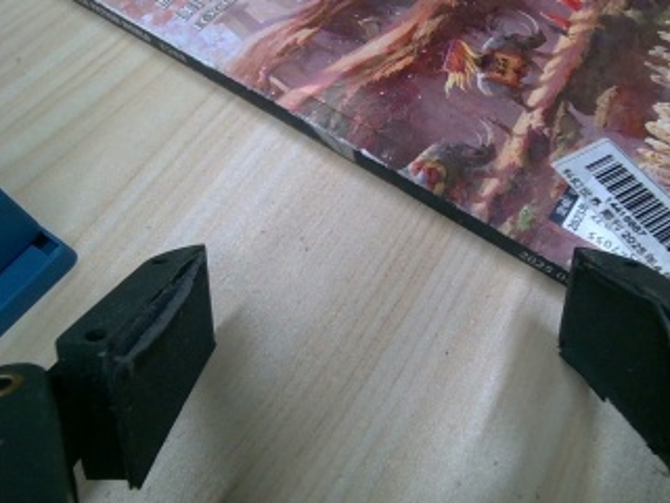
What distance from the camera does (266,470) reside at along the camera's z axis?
10.5cm

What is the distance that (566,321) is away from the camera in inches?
4.01

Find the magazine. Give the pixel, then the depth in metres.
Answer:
(493, 95), 0.146 metres

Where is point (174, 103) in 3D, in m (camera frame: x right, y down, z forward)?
(-0.053, -0.049, 0.152)

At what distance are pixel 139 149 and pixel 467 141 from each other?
4.02 inches

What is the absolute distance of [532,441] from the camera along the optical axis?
4.21 inches

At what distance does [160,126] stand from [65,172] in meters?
0.031

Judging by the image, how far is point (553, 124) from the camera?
14.0 centimetres

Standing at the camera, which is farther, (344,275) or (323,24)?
(323,24)

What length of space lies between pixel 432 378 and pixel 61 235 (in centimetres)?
11.0

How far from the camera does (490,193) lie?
12.9cm

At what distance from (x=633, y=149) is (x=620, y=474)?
9.2cm

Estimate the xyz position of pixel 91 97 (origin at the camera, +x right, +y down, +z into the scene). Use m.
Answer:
(-0.081, -0.052, 0.153)

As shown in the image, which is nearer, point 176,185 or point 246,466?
point 246,466

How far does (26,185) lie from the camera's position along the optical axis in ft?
0.450

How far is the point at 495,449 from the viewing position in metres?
0.106

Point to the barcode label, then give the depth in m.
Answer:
[645,214], 0.125 m

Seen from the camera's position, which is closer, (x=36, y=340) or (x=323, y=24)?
(x=36, y=340)

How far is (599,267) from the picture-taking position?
8.4 cm
